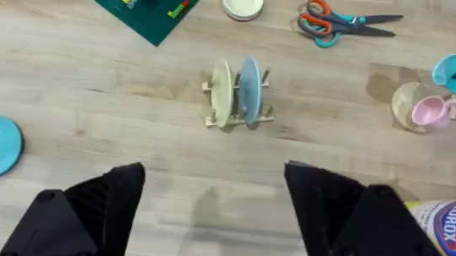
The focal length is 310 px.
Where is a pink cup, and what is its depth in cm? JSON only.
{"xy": [431, 117], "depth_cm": 54.6}
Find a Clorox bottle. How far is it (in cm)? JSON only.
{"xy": [447, 218], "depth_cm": 43.1}
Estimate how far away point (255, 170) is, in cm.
56.7
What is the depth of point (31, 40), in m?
0.594
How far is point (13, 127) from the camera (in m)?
0.553
